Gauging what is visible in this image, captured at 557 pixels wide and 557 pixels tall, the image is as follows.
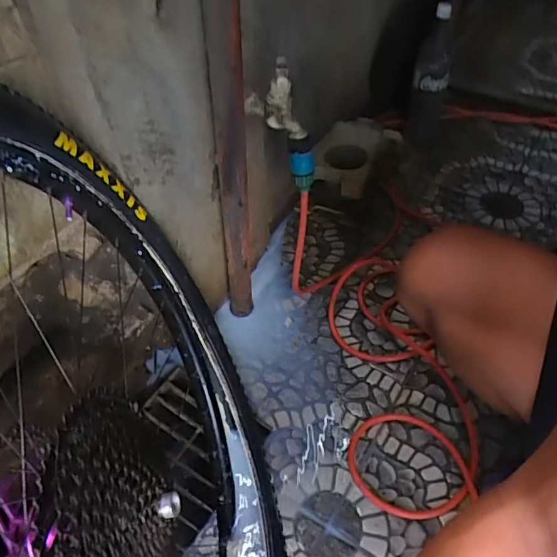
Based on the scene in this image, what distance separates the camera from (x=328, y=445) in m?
0.75

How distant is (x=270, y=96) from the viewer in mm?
629

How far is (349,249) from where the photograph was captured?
105.4 centimetres

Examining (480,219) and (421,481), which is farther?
(480,219)

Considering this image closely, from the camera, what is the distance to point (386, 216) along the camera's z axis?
1.11m

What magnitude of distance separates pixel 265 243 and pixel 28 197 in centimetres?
54.9

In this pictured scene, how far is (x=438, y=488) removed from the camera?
700 mm

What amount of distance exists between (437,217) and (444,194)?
0.332 feet

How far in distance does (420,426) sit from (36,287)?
60.6 cm

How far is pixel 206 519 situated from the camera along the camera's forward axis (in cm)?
69.4

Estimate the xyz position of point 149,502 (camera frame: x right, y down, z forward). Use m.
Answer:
(-0.100, 0.173, 0.371)

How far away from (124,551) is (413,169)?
3.447ft

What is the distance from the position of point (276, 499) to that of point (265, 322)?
0.32 meters

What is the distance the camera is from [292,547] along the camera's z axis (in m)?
0.66

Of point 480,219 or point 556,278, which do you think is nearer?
point 556,278

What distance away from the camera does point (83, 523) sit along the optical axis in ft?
1.09

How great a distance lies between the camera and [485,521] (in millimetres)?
327

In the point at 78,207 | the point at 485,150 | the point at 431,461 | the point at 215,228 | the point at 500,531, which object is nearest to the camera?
the point at 500,531

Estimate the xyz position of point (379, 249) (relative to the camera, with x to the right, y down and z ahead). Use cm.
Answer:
(21.6, -6.1, 102.6)

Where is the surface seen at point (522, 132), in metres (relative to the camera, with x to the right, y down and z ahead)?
(0.644, -0.387, 1.268)

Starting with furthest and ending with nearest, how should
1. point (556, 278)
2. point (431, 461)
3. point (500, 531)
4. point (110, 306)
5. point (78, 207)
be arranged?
point (431, 461) > point (110, 306) > point (78, 207) > point (556, 278) > point (500, 531)

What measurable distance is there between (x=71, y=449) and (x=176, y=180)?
42.5 centimetres

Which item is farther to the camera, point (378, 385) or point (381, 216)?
point (381, 216)
